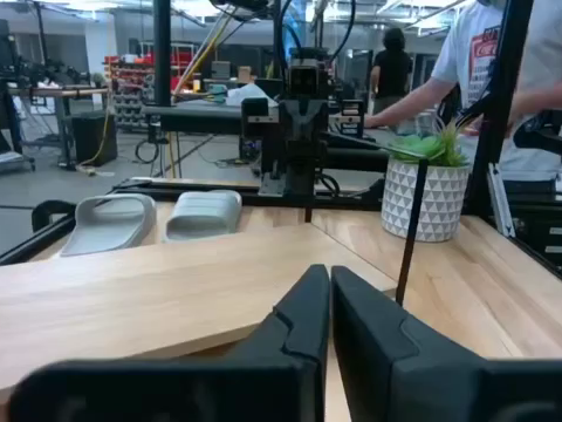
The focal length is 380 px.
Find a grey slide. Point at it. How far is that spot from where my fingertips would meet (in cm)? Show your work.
Where the fingertips would meet: at (329, 280), depth ~ 11.0 cm
Grey slide: at (116, 217), depth ~ 57.0 cm
Ahead = object depth - fingertip depth = 57.0 - 11.0 = 46.0 cm
Right of the fingertips ~ -27.9 cm
Down from the fingertips ~ -1.5 cm
Total distance = sqrt(ahead**2 + right**2 + down**2) = sqrt(46.0**2 + (-27.9)**2 + (-1.5)**2) = 53.8 cm
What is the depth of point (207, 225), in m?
0.560
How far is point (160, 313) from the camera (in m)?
0.312
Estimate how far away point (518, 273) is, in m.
0.524
